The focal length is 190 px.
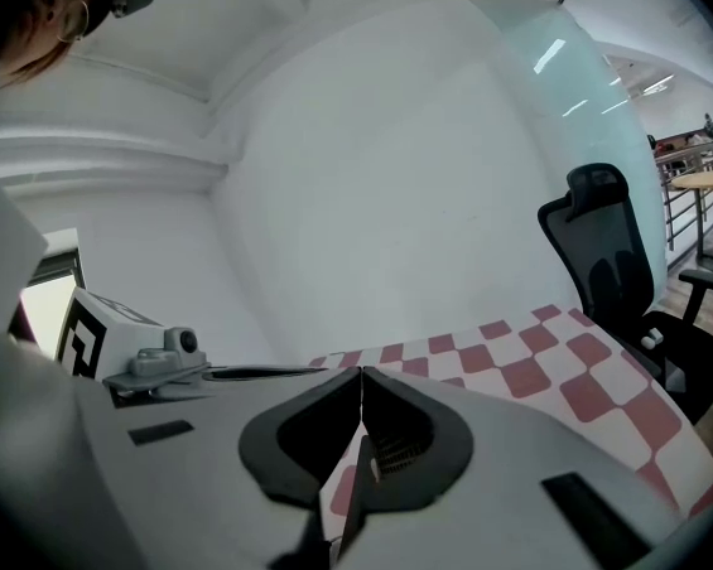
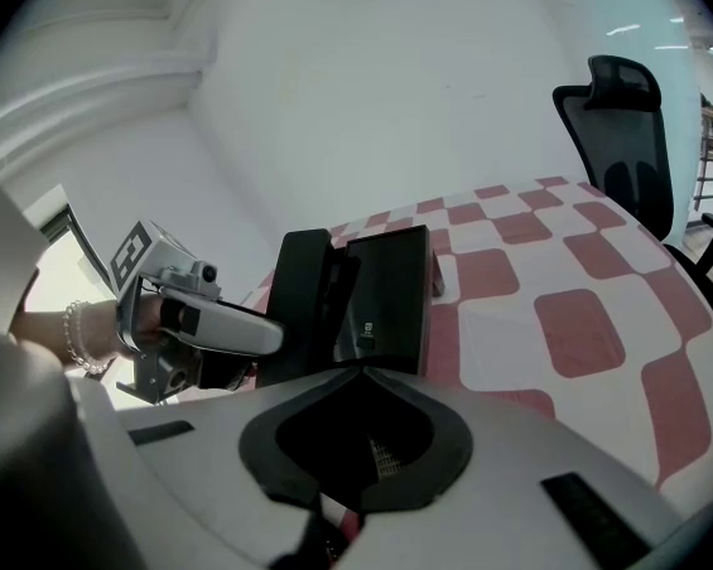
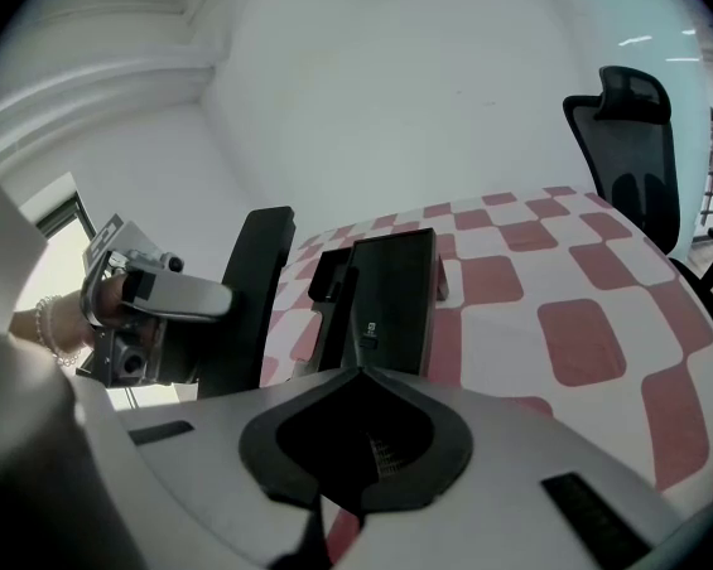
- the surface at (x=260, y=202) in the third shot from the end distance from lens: 114.5 centimeters
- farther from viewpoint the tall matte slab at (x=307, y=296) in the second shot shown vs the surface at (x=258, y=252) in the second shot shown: the surface at (x=258, y=252) in the second shot shown
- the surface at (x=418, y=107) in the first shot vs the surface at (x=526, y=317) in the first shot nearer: the surface at (x=526, y=317) in the first shot
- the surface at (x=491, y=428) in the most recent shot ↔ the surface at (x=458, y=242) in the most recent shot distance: 28.0 centimeters
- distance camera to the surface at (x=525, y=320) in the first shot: 37.1 centimeters
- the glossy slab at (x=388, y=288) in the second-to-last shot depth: 12.2 centimeters
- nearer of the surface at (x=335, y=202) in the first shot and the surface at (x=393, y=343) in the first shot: the surface at (x=335, y=202) in the first shot
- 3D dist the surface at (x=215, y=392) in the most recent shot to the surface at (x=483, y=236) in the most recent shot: 36.1 centimeters
